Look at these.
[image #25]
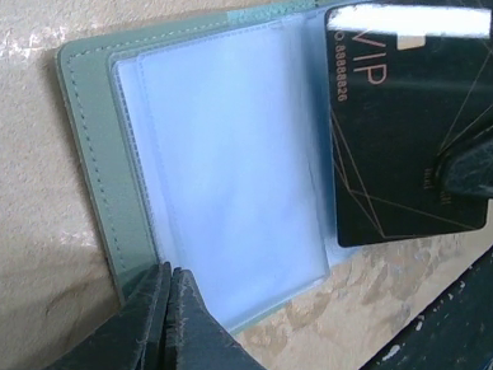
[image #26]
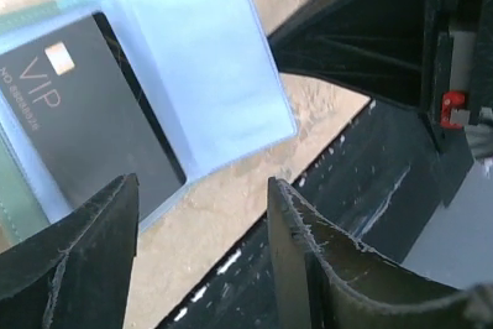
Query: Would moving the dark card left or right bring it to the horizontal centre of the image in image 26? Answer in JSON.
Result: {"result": "right"}
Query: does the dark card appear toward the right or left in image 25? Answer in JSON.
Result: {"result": "right"}
